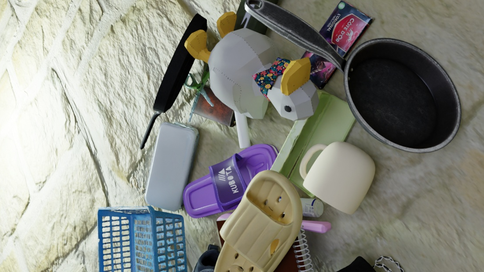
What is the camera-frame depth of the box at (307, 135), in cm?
72.2
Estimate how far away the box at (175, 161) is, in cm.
94.0
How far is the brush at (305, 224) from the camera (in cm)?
74.8
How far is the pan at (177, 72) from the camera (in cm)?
89.3
